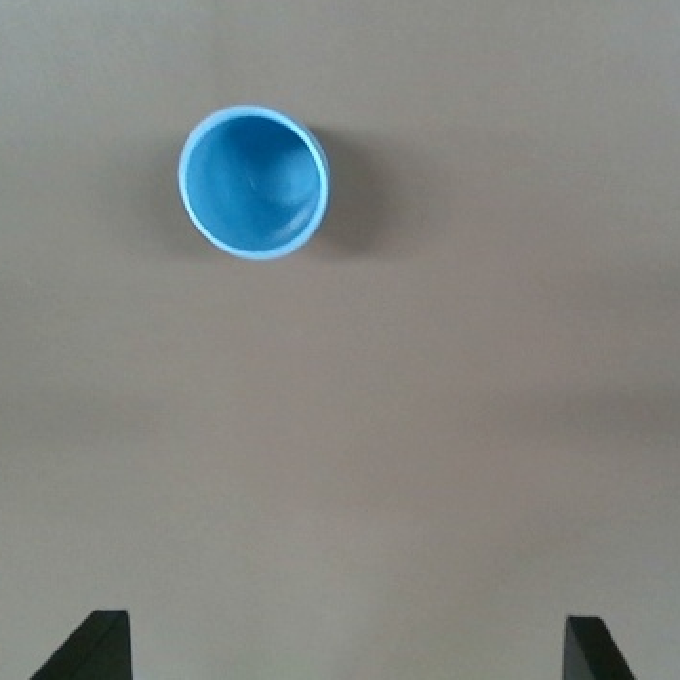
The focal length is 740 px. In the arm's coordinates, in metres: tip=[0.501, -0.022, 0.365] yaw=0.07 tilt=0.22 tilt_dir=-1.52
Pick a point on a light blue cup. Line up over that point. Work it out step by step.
Light blue cup: pixel (252, 164)
Where the gripper would land: (383, 275)
Offset right in the picture ≈ -0.083 m
Offset up in the picture ≈ 0.075 m
Picture right, in the arm's axes = (cos(yaw), sin(yaw)) = (cos(0.07), sin(0.07)) = (0.998, 0.070)
Picture up, in the arm's axes = (-sin(yaw), cos(yaw)) = (-0.070, 0.998)
Move = offset right × picture right + offset up × picture up = -0.083 × (0.998, 0.070) + 0.075 × (-0.070, 0.998) = (-0.088, 0.069) m
Target = tip + move = (0.501, -0.022) + (-0.088, 0.069) = (0.413, 0.047) m
Length of the move = √((-0.088)² + 0.069²) = 0.112 m
Already lined up (within 0.02 m)? 0.112 ≥ 0.02, so no
